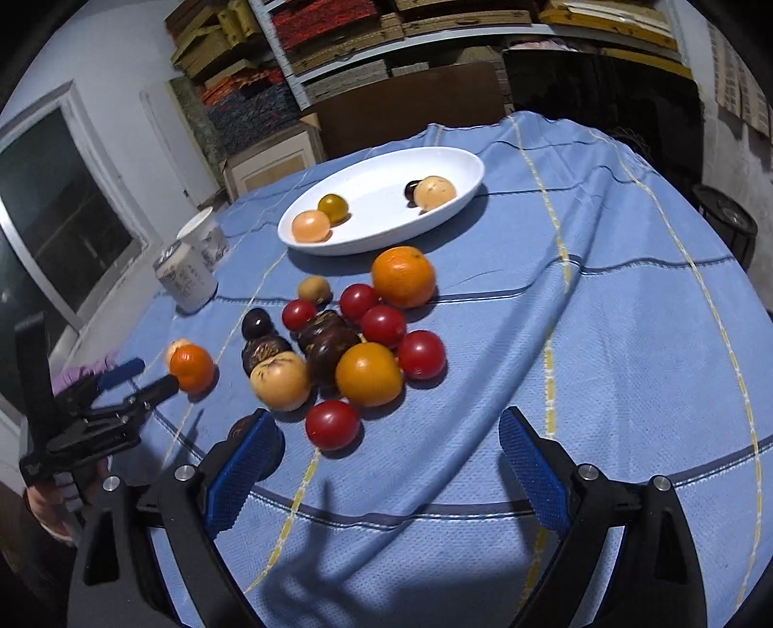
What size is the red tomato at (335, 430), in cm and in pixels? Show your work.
Actual span ≈ 2.9 cm
Opposite edges: (324, 400), (342, 449)
Span in pixels = √((342 - 324)² + (449 - 400)²) = 52 px
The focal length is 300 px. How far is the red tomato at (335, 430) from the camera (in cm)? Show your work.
Distance from the camera = focal length × actual span / span in pixels = 300 × 2.9 / 52 = 16.7 cm
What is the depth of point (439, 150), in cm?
35.9
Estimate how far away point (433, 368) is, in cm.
16.8
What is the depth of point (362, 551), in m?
0.114
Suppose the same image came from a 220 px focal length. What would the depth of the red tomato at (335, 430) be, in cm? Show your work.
Distance from the camera = focal length × actual span / span in pixels = 220 × 2.9 / 52 = 12.3 cm
